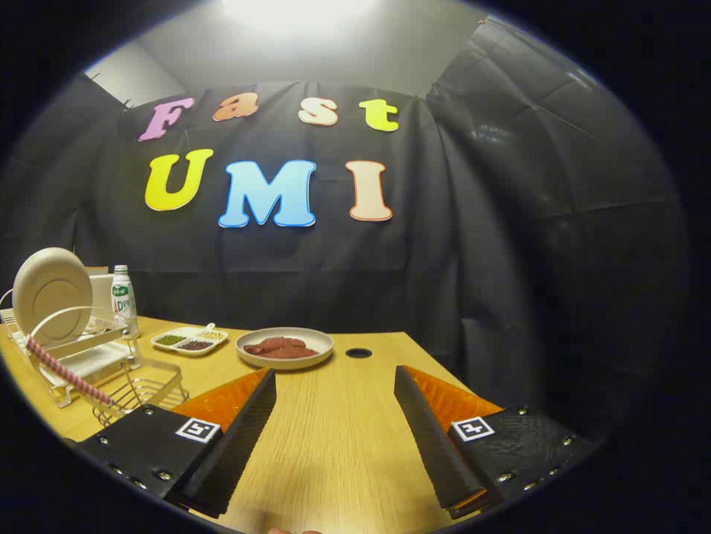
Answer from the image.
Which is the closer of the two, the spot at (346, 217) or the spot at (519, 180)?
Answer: Checking the spot at (346, 217) against the spot at (519, 180), the one with less depth is the spot at (519, 180).
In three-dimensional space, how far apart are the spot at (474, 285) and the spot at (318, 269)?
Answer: distance from the spot at (474, 285) to the spot at (318, 269) is roughly 56.1 cm
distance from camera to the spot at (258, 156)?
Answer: In camera coordinates, the spot at (258, 156) has a depth of 79.6 cm.
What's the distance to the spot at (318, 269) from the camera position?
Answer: The depth of the spot at (318, 269) is 81.7 cm.
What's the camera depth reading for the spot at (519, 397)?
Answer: The estimated depth of the spot at (519, 397) from the camera is 54.7 cm.
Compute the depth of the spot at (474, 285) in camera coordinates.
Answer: The spot at (474, 285) appears at a camera distance of 80.2 cm.
